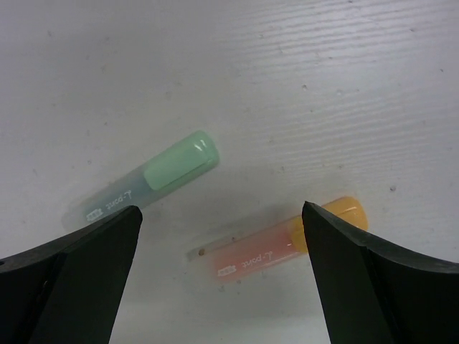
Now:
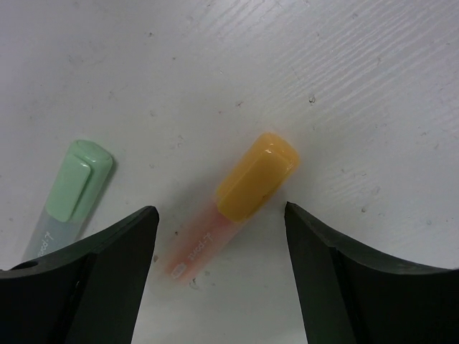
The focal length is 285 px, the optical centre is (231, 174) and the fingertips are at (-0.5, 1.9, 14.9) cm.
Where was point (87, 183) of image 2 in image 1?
[196, 168]
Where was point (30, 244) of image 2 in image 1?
[103, 192]
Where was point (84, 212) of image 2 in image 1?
[170, 189]
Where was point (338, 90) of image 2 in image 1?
[414, 191]
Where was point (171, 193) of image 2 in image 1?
[247, 207]
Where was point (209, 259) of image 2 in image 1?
[252, 272]
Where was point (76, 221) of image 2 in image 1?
[160, 192]
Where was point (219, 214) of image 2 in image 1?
[288, 240]
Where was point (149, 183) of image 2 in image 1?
[234, 191]
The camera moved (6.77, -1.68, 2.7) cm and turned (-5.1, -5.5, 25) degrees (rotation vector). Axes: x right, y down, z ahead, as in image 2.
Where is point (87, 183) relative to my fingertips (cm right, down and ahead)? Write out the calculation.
Same point in image 1: (196, 168)
Lens distortion: small
With the camera's turn undone = (196, 168) rotated by (5.1, 5.5, -25) degrees = (218, 153)
Parallax in x = 218 - 87 = 131 px
Pixels from centre = 218 - 231 = -13 px
Depth = (focal length * move right - pixels from centre * move ahead) / parallax = (285 * 6.77 - (-13) * 2.7) / 131 = (1929.45 - (-35.1)) / 131 = 1964.55 / 131 = 15.0 cm
Right of the camera = (x - centre x) * depth / focal length = (87 - 231) * 15.0 / 285 = -7.6 cm
Down from the camera = (y - centre y) * depth / focal length = (183 - 174) * 15.0 / 285 = 0.5 cm
From the fingertips = (right, down, depth) - fingertips = (-7.6, 0.5, 15.0) - (-0.5, 1.9, 14.9) = (-7.1, -1.4, 0.1) cm
Is that point where the fingertips would close? no
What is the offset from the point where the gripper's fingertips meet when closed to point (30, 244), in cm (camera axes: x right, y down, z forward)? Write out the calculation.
Same point in image 1: (103, 192)
Lens distortion: small
With the camera's turn undone = (103, 192) rotated by (5.1, 5.5, -25) degrees = (148, 212)
Parallax in x = 148 - 30 = 118 px
Pixels from centre = 148 - 231 = -83 px
Depth = (focal length * move right - pixels from centre * move ahead) / parallax = (285 * 6.77 - (-83) * 2.7) / 118 = (1929.45 - (-224.1)) / 118 = 2153.55 / 118 = 18.3 cm
Right of the camera ~ -13.1 cm
Down from the camera ~ 4.6 cm
From the fingertips = (right, down, depth) - fingertips = (-13.1, 4.6, 18.3) - (-0.5, 1.9, 14.9) = (-12.6, 2.7, 3.4) cm
Is that point where the fingertips would close? no
